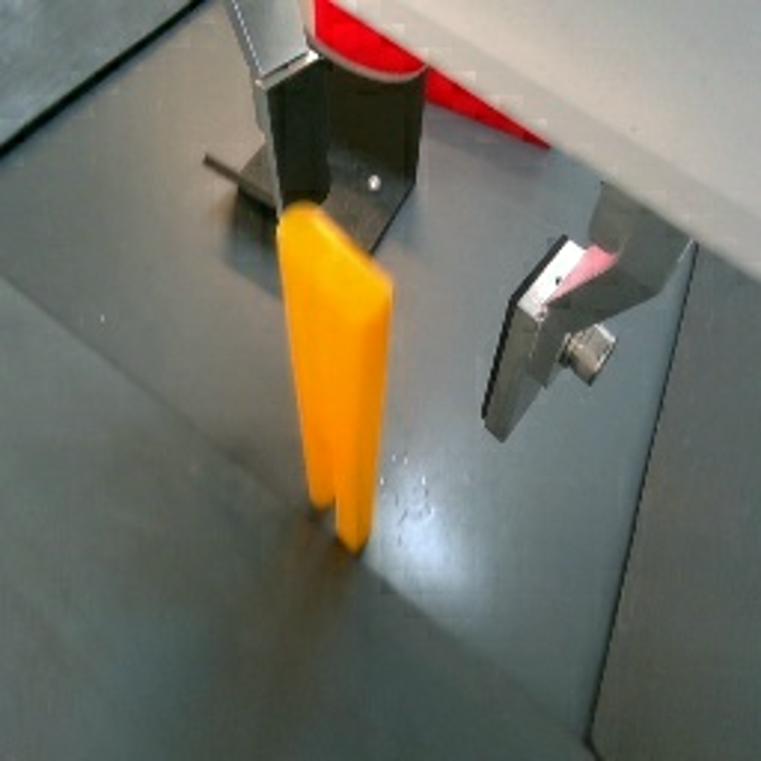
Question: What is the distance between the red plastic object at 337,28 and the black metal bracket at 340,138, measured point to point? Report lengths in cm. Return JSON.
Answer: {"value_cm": 9.9}

